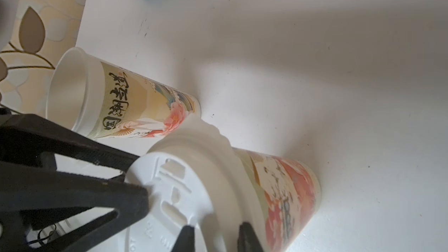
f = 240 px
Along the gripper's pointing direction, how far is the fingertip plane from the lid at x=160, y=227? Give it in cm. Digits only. 2.1
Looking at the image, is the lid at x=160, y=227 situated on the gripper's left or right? left
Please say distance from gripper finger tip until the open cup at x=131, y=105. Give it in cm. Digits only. 18.2
